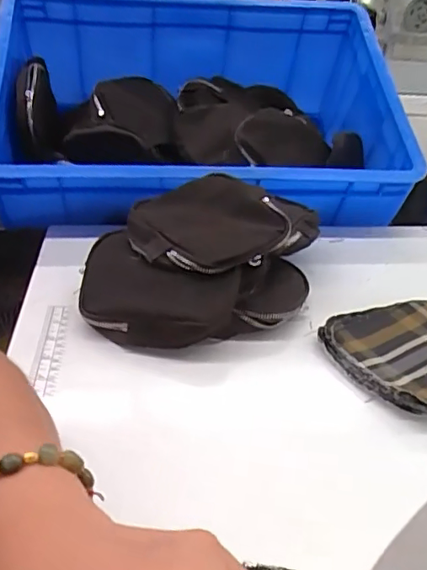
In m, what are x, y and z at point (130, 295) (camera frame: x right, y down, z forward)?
(-0.071, 0.009, 0.464)

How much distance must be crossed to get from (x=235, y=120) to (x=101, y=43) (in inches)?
8.43

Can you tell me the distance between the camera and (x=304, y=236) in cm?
54.1

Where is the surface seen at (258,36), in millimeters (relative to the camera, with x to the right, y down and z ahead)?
(65, -360, 798)

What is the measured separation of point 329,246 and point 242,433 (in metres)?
0.280

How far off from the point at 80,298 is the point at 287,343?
187mm

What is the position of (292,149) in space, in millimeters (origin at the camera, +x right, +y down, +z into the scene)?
(108, -185, 749)

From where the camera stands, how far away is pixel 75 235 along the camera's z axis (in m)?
0.628

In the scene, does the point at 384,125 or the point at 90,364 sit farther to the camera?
the point at 384,125

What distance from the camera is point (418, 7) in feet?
6.306

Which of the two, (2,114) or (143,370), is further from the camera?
(2,114)

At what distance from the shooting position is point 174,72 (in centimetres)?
80.1

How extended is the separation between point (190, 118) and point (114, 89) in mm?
104

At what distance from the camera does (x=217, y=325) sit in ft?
1.504

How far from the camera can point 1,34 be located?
2.315 ft

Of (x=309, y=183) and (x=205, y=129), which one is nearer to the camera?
(x=309, y=183)

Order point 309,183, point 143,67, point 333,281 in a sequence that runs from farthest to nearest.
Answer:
point 143,67 > point 309,183 > point 333,281

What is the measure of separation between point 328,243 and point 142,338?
28.5cm

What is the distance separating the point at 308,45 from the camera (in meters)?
0.831

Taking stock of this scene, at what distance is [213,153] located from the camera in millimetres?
702

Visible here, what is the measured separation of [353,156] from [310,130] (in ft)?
0.219

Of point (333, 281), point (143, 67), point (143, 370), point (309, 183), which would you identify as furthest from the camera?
point (143, 67)

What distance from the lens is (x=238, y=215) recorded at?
0.524 metres
